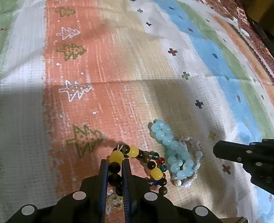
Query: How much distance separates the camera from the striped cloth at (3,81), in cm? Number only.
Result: 15.6
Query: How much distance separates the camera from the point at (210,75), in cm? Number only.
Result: 31.9
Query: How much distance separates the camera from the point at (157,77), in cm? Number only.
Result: 26.5
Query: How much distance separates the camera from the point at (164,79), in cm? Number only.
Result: 26.7
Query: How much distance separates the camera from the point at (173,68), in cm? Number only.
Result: 29.0
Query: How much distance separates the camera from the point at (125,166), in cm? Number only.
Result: 10.9
